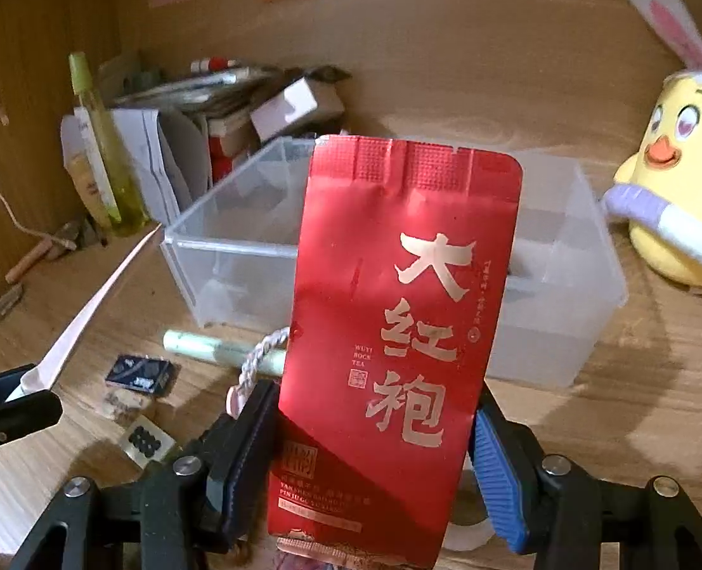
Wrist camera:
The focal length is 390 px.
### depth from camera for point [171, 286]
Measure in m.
0.311

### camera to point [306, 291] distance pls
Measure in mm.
98

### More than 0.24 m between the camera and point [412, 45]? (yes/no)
Yes.

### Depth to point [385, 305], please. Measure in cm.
9.4

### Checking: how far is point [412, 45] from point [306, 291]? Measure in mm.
345

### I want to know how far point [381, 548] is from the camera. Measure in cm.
9.2

